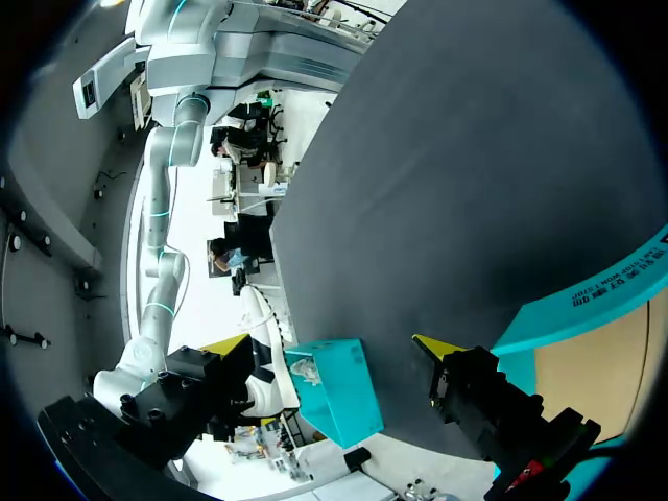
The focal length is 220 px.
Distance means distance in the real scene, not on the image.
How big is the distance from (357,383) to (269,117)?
14.280 feet

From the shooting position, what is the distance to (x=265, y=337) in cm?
39.5

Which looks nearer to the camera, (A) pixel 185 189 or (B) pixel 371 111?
(B) pixel 371 111

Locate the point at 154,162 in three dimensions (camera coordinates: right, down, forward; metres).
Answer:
(-0.498, -0.263, 0.430)

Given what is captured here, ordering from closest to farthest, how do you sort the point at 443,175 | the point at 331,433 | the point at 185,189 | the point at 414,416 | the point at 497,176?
the point at 497,176, the point at 443,175, the point at 414,416, the point at 331,433, the point at 185,189

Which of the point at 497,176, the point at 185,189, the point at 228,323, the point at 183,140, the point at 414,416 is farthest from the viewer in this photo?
the point at 185,189

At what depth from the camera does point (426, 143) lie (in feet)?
1.070

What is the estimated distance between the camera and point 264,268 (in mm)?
3248

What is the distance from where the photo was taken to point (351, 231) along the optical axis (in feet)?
1.826

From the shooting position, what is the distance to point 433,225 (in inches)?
13.47

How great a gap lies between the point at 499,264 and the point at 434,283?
126 mm

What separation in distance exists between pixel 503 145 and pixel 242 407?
2.078 feet

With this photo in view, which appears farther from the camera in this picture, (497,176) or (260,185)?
(260,185)

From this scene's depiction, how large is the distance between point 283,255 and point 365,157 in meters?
0.723

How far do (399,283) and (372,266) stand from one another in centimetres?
8.8

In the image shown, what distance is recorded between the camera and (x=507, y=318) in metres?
0.231

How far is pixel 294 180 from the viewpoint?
0.865 meters

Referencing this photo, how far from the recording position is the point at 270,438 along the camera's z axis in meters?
2.228

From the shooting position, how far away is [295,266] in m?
0.934

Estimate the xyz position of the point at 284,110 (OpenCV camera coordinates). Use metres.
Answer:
(-0.839, -2.592, 3.244)

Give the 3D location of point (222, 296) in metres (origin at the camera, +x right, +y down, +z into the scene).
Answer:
(-1.606, 0.609, 2.942)

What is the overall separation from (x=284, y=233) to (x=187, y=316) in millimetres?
2620
